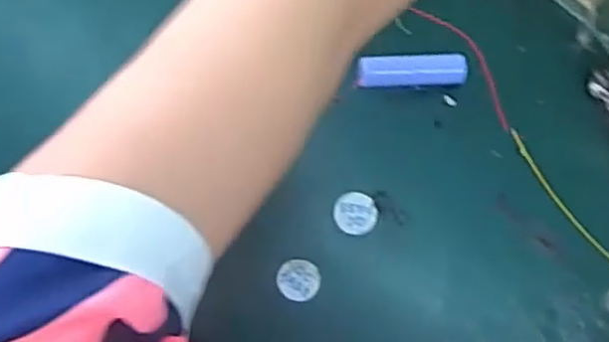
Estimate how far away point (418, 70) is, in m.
0.429
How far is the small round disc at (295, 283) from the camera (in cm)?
45.7
